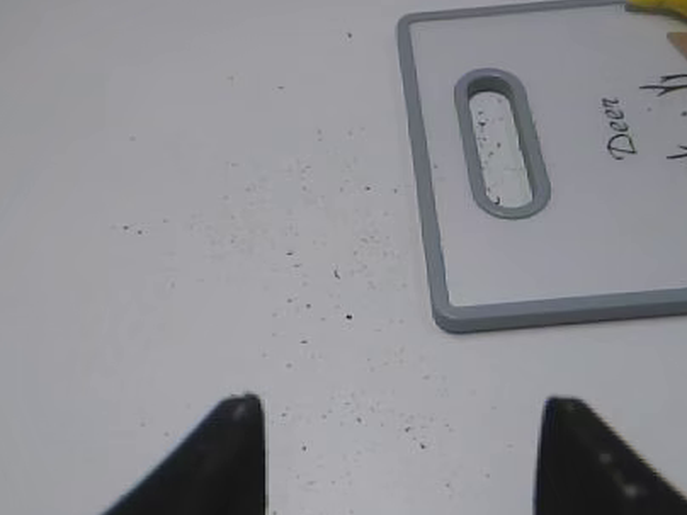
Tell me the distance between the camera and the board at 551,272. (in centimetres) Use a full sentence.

The depth of the board at 551,272 is 39.4 centimeters.

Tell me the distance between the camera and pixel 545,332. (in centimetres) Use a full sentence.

The depth of pixel 545,332 is 38.2 centimeters.

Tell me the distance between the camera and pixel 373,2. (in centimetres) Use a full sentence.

The depth of pixel 373,2 is 54.0 centimeters.

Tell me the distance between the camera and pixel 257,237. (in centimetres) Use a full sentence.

The depth of pixel 257,237 is 43.2 centimeters.

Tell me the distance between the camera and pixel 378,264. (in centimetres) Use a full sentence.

The depth of pixel 378,264 is 41.4 centimeters.

